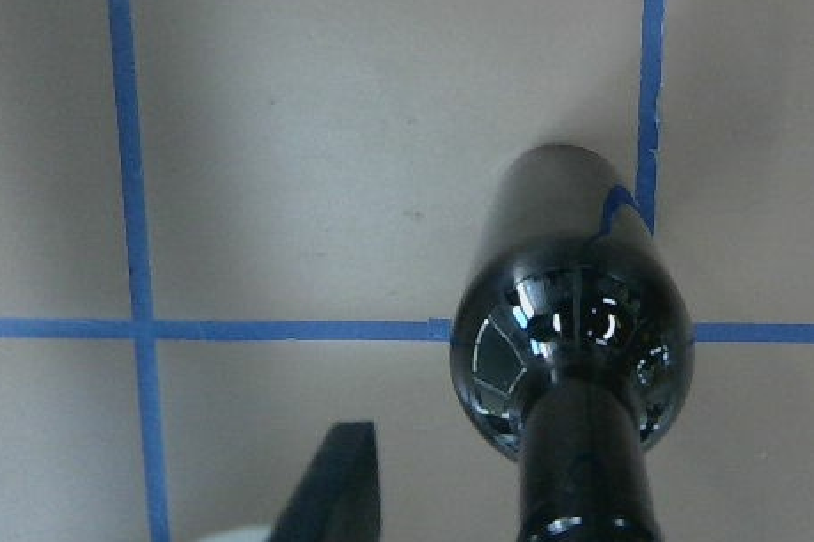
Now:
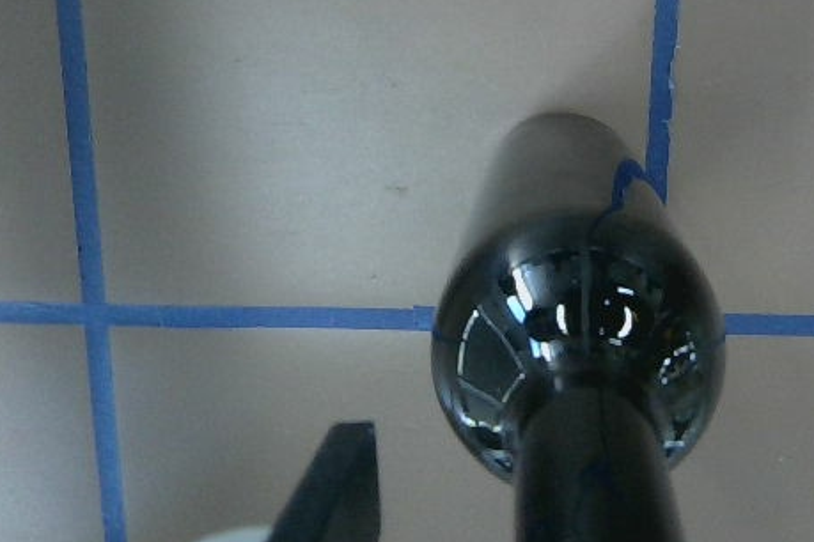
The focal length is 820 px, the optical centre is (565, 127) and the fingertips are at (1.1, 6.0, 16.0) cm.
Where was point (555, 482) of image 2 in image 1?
[552, 458]
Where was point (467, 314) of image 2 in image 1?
[479, 322]
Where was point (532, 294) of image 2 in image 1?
[533, 305]
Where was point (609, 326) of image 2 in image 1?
[596, 330]
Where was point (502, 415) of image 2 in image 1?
[509, 404]
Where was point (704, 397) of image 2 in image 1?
[675, 390]
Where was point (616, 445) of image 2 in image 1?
[600, 428]
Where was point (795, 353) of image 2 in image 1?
[773, 358]
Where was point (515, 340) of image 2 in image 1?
[518, 342]
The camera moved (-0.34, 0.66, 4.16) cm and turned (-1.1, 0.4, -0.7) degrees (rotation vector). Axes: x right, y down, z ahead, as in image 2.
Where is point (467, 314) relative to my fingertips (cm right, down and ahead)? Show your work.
Match in image 1: (479, 322)
Lens distortion: small, but there's too little parallax to triangulate reliably
Depth by eye ≈ 19.0 cm
Right of the camera = (x − centre x) × depth ÷ focal length = (467 − 565) × 19.0 ÷ 820 = -2.3 cm
Down from the camera = (y − centre y) × depth ÷ focal length = (314 − 127) × 19.0 ÷ 820 = 4.3 cm
From the fingertips = (right, down, depth) − fingertips = (-2.3, 4.3, 19.0) − (1.1, 6.0, 16.0) = (-3.4, -1.7, 3.0) cm
Is that point where the fingertips would close? no
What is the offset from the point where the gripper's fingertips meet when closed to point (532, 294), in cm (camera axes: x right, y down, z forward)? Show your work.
Match in image 1: (533, 305)
Lens distortion: small
With the camera's turn undone = (533, 305) rotated by (1.1, -0.4, 0.7) degrees = (525, 288)
Shift in x = 525 − 532 = -7 px, too small to triangulate
Depth by eye ≈ 18.5 cm
Right of the camera = (x − centre x) × depth ÷ focal length = (532 − 565) × 18.5 ÷ 820 = -0.7 cm
Down from the camera = (y − centre y) × depth ÷ focal length = (294 − 127) × 18.5 ÷ 820 = 3.8 cm
From the fingertips = (right, down, depth) − fingertips = (-0.7, 3.8, 18.5) − (1.1, 6.0, 16.0) = (-1.8, -2.2, 2.5) cm
Is that point where the fingertips would close? no
